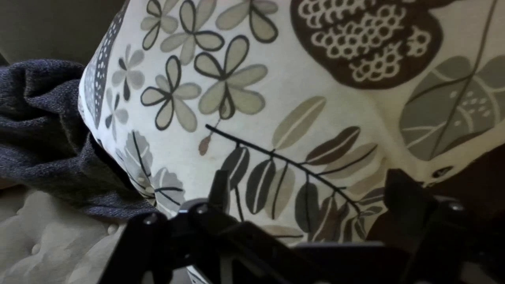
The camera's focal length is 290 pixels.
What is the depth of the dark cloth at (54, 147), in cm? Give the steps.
True span ≈ 25.7 cm
Edge pixels: (11, 64), (89, 215)
Span in the image = sqrt((89 - 11)^2 + (215 - 64)^2) = 170 px
Distance = focal length * true span / span in the image = 290 * 25.7 / 170 = 43.8 cm
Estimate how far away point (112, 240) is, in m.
0.497
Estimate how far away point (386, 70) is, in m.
0.201
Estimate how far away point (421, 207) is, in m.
0.127
